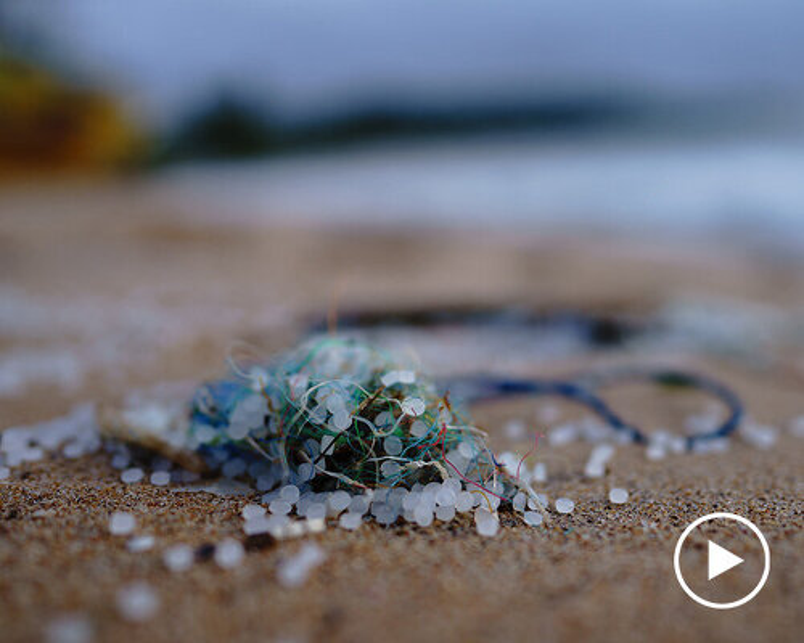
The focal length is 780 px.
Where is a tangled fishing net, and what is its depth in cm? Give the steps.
Pixel: (343, 425)
Edge pixels: (192, 402), (520, 483)
Size in the image = √((520 - 192)² + (483 - 402)²) = 338 px
True size ≈ 6.0 cm
Distance = focal length × true size / size in the image = 780 × 6.0 / 338 = 13.8 cm
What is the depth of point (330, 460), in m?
0.136
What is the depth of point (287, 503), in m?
0.134
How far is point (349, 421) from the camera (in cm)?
13.2
